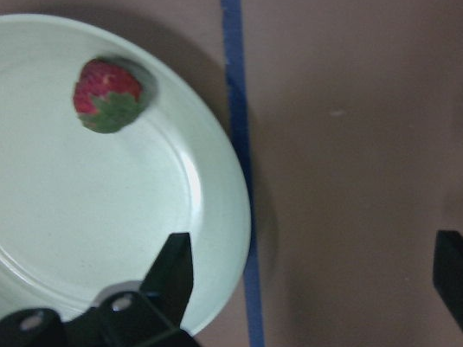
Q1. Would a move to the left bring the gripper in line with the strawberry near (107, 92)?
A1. yep

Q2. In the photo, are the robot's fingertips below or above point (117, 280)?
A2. above

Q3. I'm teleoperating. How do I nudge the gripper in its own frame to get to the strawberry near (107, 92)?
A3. left 87 mm, up 58 mm, forward 25 mm

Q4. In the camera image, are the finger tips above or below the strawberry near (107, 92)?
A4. below

